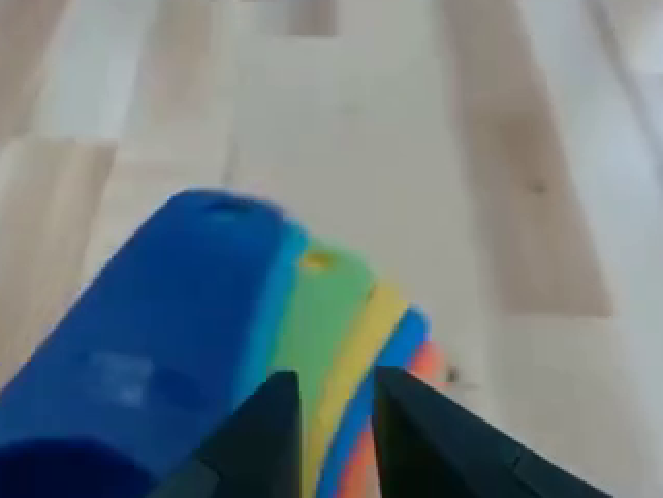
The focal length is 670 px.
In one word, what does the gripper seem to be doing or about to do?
Grasping
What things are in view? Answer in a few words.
Overlapping colorful pieces, black gripper fingers, wooden surface
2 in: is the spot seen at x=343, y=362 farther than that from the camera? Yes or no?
Yes
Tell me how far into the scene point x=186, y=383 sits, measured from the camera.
4.7 in
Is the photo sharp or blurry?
The photo is blurry, with soft edges throughout.
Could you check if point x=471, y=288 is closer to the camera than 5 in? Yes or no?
No
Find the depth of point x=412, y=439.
3.3 in
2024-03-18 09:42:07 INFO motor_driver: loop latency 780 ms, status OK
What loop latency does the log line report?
The log line reports a loop latency of 780 ms.
